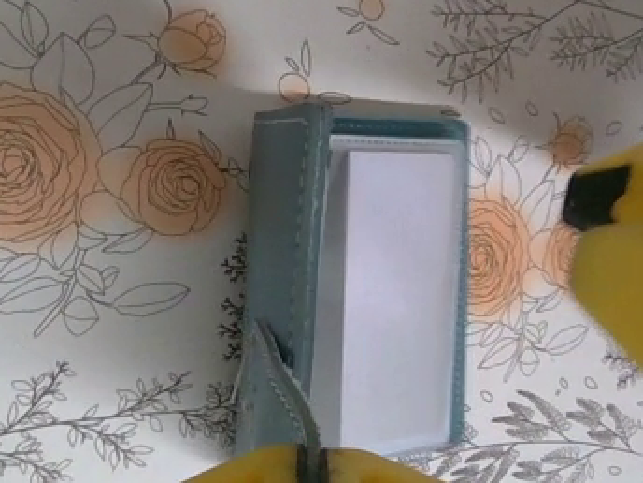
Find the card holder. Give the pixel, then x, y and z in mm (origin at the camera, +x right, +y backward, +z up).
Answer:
[288, 219], at (-8, -174, 5)

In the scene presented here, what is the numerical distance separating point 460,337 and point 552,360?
54mm

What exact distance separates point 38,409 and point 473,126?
157 mm

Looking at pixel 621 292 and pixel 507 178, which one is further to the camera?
pixel 507 178

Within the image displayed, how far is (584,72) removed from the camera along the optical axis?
0.261 m

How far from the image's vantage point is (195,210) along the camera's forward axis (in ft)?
0.654

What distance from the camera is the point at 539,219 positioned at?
25.5 cm

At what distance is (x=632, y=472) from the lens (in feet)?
0.926

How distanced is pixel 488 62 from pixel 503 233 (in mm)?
57

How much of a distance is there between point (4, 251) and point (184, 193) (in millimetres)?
48

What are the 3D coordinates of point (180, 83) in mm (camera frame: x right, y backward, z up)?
(-38, -195, 43)

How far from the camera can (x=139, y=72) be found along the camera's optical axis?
190mm

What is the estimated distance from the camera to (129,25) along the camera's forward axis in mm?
188

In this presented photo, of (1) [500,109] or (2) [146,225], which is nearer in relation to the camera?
(2) [146,225]

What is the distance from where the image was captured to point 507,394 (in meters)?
0.253

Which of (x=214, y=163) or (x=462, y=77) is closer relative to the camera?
(x=214, y=163)

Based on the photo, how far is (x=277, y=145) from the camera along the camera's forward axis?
183mm

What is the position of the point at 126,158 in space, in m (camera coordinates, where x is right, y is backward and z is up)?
(-0.052, -0.190, 0.022)
